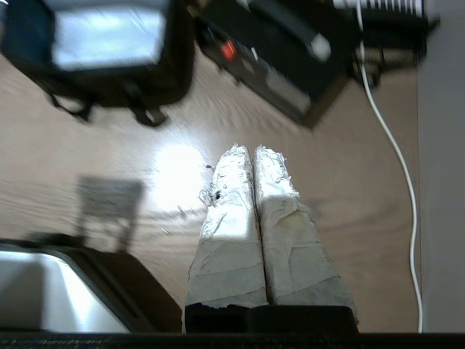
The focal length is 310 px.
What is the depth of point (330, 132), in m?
0.67
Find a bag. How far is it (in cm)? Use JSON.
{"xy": [103, 51], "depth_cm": 68.2}
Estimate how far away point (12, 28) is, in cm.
54.3
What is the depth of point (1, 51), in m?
0.52
